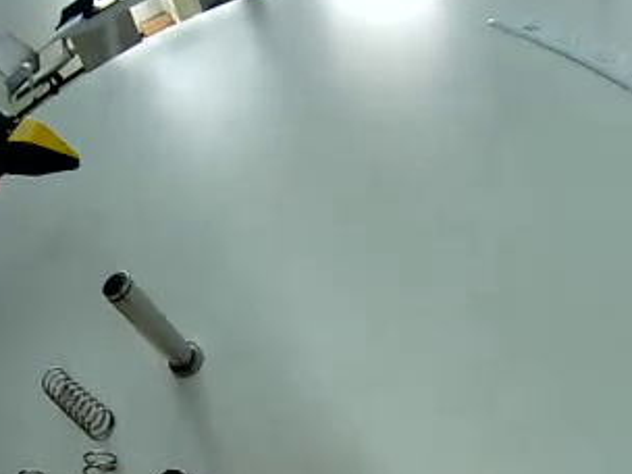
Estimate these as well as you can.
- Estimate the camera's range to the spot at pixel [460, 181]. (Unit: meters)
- 0.229 meters.
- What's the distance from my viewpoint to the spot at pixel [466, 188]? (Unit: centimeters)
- 22.5 centimeters.
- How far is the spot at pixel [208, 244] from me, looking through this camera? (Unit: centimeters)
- 23.8 centimeters.
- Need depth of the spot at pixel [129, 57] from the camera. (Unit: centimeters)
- 58.8 centimeters.
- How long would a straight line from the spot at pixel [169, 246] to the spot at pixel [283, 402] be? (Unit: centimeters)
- 12.5 centimeters.
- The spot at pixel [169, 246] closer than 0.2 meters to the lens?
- No.
